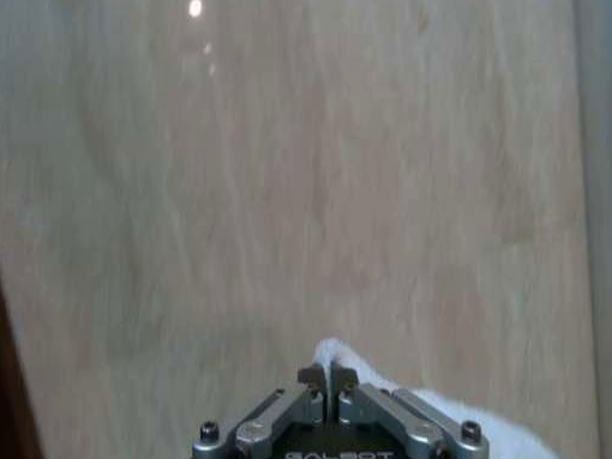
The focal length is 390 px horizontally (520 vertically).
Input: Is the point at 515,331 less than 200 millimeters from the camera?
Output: No
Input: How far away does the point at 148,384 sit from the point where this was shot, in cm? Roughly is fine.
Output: 35 centimeters
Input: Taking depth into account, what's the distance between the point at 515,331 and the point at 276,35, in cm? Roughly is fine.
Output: 31 centimeters
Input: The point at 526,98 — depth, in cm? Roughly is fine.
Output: 37 centimeters
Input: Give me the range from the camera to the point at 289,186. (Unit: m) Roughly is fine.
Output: 0.35 meters
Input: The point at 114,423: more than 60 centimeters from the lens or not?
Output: No
